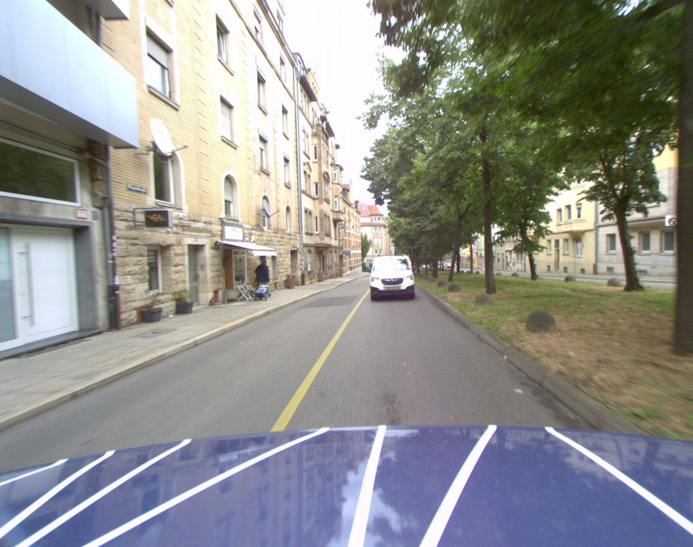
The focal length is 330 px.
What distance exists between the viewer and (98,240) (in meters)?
8.21

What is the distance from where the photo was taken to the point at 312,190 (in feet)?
91.8

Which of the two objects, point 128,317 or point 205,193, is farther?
point 205,193

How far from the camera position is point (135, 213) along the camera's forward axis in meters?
9.23

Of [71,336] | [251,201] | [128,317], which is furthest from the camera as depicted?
[251,201]

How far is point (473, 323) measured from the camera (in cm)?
728

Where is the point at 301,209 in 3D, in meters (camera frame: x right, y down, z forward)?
(-3.21, -4.81, 24.83)

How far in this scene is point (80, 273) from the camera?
25.7 ft

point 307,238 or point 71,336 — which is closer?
point 71,336

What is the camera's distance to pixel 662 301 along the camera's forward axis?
8208 millimetres

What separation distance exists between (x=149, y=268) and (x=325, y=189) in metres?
20.5

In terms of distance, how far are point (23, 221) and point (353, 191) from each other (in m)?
50.0

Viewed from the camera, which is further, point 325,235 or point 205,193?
point 325,235

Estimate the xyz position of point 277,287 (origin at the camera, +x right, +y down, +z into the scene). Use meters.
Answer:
(-3.93, 0.79, 19.93)

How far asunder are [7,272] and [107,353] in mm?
2207

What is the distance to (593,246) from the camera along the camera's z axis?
89.1ft

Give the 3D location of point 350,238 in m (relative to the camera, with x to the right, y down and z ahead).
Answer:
(0.92, -5.47, 51.20)

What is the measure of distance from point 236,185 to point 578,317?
45.4 ft

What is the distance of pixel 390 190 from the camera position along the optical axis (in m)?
25.4

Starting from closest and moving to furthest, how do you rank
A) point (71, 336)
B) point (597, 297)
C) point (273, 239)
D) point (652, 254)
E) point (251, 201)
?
1. point (71, 336)
2. point (597, 297)
3. point (251, 201)
4. point (273, 239)
5. point (652, 254)

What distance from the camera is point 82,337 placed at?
26.0 ft

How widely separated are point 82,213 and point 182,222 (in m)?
3.45

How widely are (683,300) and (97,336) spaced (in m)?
10.6
